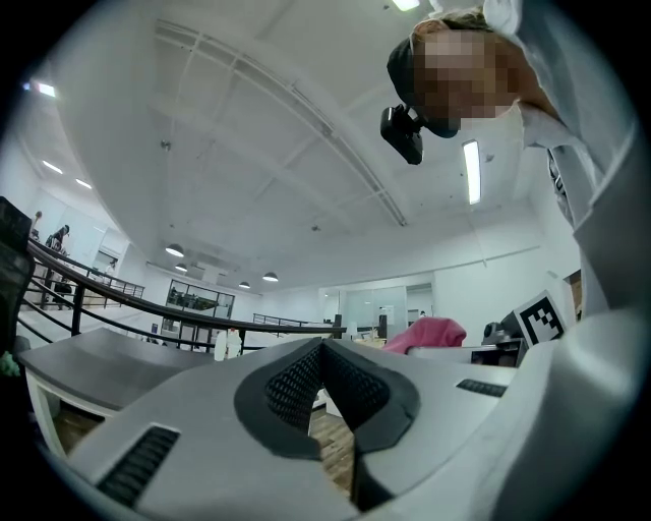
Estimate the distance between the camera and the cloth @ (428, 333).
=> Looks like 0.15 m.
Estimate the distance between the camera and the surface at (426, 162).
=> Looks like 2.02 m.
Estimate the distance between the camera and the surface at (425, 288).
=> Looks like 4.74 m.
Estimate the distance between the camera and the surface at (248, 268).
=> Looks like 6.45 m.
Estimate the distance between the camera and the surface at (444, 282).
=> Looks like 2.80 m.
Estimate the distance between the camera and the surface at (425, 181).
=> Looks like 2.39 m.
